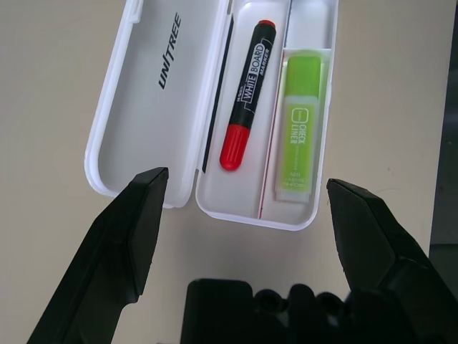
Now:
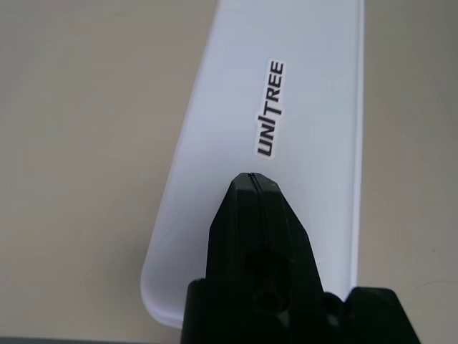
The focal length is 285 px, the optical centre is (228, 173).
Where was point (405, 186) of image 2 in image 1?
[370, 131]
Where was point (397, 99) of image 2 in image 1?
[369, 67]
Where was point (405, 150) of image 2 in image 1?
[372, 106]
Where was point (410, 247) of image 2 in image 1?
[370, 171]
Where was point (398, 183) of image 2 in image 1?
[365, 130]
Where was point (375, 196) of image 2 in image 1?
[349, 139]
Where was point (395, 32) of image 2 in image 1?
[372, 11]
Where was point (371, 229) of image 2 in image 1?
[344, 162]
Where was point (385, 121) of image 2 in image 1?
[359, 85]
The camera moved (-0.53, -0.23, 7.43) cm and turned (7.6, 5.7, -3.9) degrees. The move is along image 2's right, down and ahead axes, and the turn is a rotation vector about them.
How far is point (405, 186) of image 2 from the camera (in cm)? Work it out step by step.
Same point in image 1: (370, 131)
Lens distortion: small
Without the rotation = (370, 131) rotated by (-7.6, -5.7, 3.9) degrees = (336, 178)
Disparity in x = 336 - 405 = -69 px
Pixels from centre = 336 - 228 = 108 px
Depth = (focal length * move right - pixels from centre * move ahead) / disparity = (285 * (-0.53) - 108 * 7.43) / (-69) = (-151.05 - 802.44) / (-69) = -953.49 / (-69) = 13.8 cm
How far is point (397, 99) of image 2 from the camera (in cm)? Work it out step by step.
Same point in image 1: (369, 67)
Lens distortion: small
Without the rotation = (369, 67) rotated by (-7.6, -5.7, 3.9) degrees = (336, 120)
Disparity in x = 336 - 397 = -61 px
Pixels from centre = 336 - 228 = 108 px
Depth = (focal length * move right - pixels from centre * move ahead) / disparity = (285 * (-0.53) - 108 * 7.43) / (-61) = (-151.05 - 802.44) / (-61) = -953.49 / (-61) = 15.6 cm
